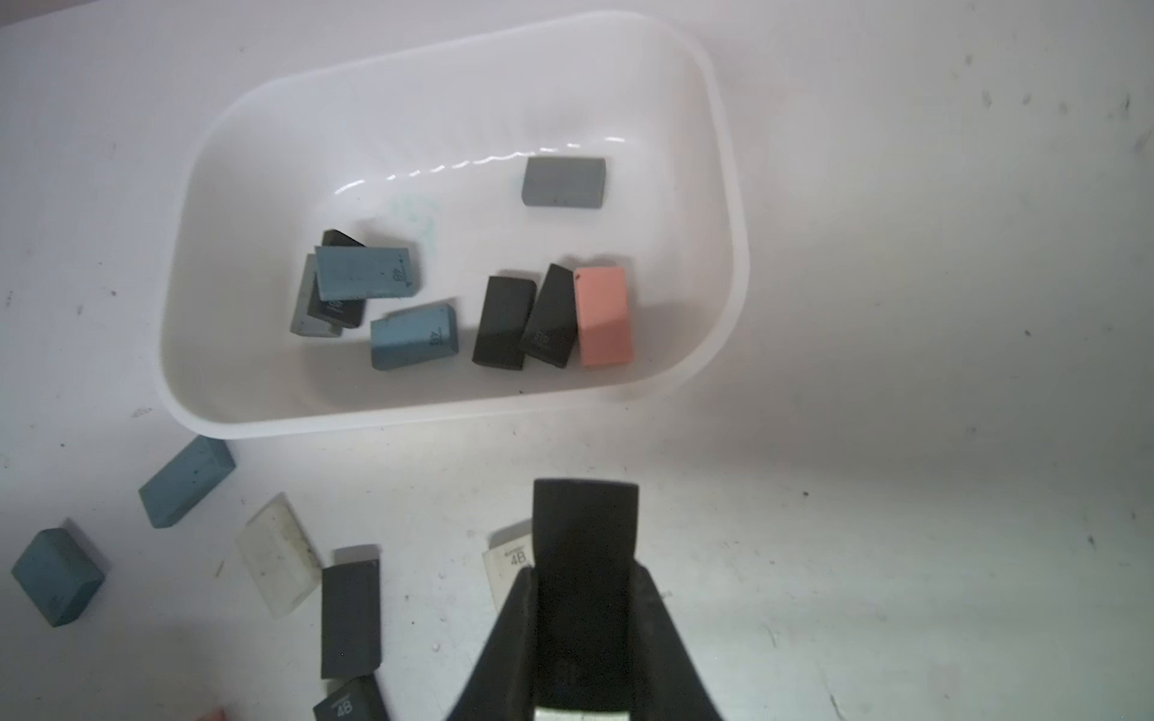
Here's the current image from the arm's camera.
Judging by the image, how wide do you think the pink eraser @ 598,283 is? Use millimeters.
~26mm.

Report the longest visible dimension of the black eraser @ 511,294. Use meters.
~0.045m.

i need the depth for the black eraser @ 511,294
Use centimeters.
~21.1cm.

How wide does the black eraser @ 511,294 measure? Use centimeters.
~2.4cm.

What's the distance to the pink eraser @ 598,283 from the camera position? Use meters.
~0.199m.

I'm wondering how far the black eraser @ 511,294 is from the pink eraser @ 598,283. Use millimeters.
~47mm.

